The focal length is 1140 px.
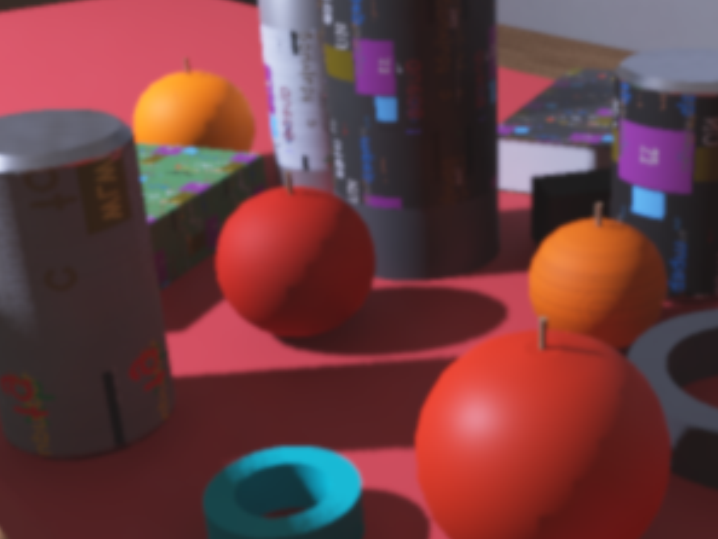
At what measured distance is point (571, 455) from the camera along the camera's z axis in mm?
322

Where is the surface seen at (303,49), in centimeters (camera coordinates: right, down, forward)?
(-3.1, -12.8, 67.5)

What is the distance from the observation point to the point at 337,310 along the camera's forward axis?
510 mm

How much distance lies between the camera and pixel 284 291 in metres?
0.498

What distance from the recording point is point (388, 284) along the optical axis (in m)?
0.582

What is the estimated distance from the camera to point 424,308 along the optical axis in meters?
0.553

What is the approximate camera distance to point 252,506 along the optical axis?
404mm

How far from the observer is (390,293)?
0.571 metres

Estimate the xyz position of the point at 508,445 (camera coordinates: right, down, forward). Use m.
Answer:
(0.043, 0.051, 0.326)

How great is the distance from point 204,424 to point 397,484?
93 millimetres

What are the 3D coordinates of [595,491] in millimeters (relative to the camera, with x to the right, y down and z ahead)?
(69, 65, 323)

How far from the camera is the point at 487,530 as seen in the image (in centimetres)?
33.3

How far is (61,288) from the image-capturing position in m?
0.420
